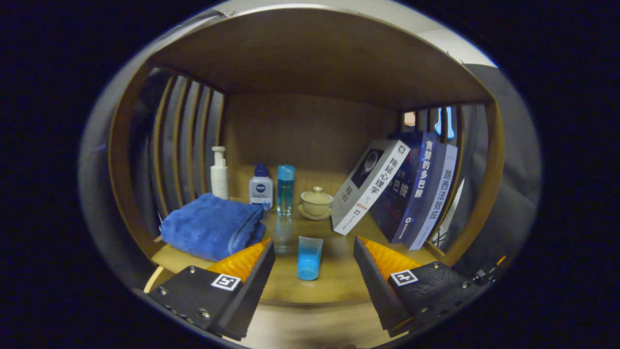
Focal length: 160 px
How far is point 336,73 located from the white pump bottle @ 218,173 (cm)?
approx 35.5 cm
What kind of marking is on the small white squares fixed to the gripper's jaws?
Black-and-white square tag patterns
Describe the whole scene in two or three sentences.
A gripper with two black and orange jaws reaches toward a wooden shelf with slatted sides. On the shelf are a folded blue towel, a white pump bottle, other toiletry bottles, a pale lidded cup and several thick books leaning to the right. A small blue container stands at the front, between the jaws.
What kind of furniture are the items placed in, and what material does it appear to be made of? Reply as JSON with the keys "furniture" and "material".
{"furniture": "shelf", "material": "wood"}
